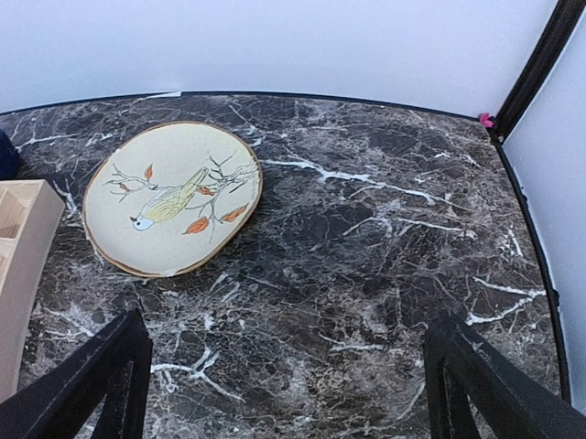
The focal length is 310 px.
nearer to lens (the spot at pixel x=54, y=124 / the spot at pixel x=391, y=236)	the spot at pixel x=391, y=236
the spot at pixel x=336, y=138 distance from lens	15.6 inches
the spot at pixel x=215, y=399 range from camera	9.2 inches
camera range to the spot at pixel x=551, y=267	12.1 inches
